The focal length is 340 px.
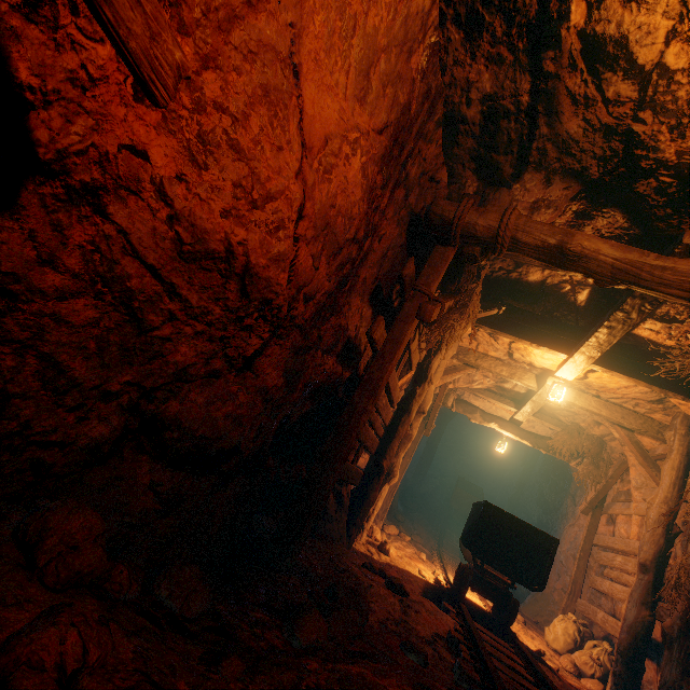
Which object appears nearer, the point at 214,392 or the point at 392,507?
the point at 214,392

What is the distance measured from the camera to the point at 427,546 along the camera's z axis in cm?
1090

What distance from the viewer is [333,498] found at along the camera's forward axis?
4836 millimetres

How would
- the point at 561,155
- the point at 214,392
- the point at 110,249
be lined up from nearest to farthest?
1. the point at 110,249
2. the point at 214,392
3. the point at 561,155

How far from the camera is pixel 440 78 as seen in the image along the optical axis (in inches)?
130

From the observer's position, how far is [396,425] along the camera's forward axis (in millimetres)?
5688

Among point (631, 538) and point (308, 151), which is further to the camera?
point (631, 538)

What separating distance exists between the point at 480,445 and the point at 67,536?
66.0 ft

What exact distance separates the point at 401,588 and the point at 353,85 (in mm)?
4739

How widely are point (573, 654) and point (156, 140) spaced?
30.2 feet

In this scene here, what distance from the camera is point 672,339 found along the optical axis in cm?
447

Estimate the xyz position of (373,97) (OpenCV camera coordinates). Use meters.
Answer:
(0.22, -1.92, 2.67)

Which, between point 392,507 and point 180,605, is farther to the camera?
point 392,507

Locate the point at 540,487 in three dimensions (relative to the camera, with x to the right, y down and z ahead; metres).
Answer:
(7.63, 5.57, 13.45)

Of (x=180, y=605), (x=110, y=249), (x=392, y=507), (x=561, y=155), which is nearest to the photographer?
(x=110, y=249)

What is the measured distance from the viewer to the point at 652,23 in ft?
7.43

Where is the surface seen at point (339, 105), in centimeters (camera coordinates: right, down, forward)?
(-4, -167, 240)

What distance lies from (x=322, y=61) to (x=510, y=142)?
2.29 m

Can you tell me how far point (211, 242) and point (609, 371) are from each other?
5.89m

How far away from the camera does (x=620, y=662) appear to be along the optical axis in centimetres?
482

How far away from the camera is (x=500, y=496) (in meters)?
18.2

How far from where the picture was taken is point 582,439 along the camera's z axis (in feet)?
25.7

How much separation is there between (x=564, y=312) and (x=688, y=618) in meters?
3.96
